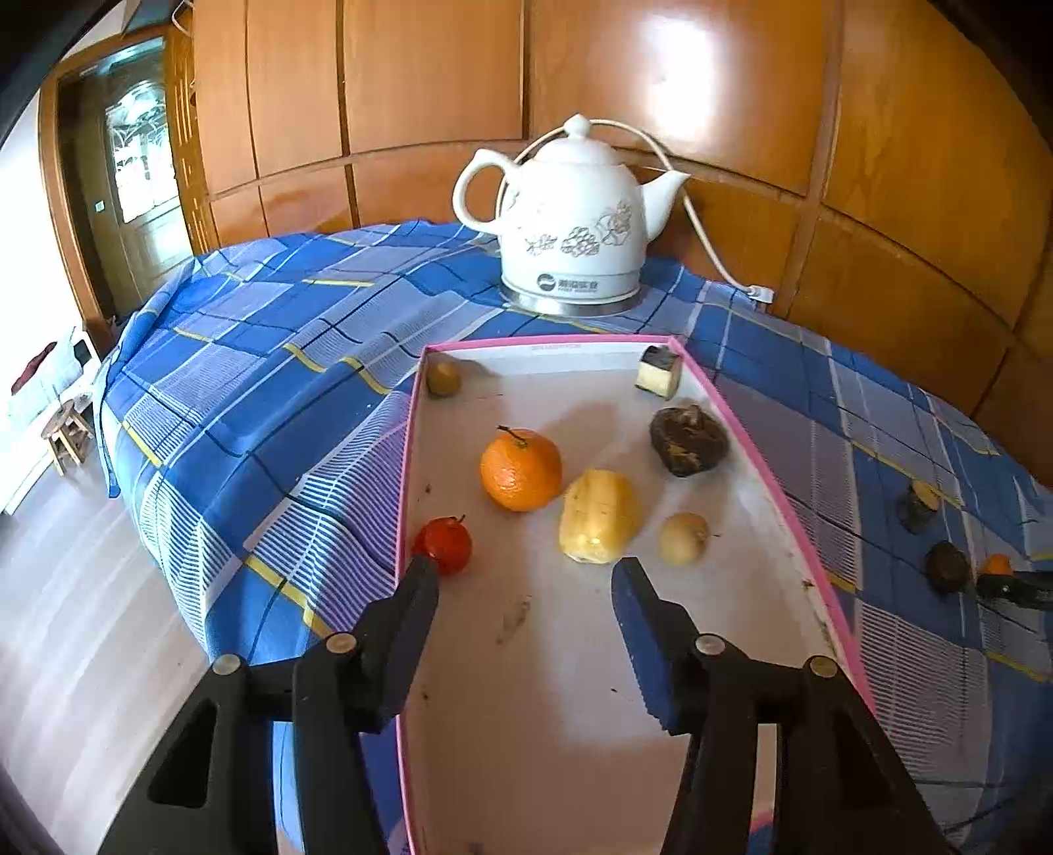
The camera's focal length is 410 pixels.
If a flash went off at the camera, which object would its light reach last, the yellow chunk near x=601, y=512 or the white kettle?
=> The white kettle
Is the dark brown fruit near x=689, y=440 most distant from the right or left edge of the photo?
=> Left
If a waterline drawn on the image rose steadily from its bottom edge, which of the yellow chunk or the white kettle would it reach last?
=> The white kettle
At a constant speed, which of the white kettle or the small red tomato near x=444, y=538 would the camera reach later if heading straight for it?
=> The white kettle
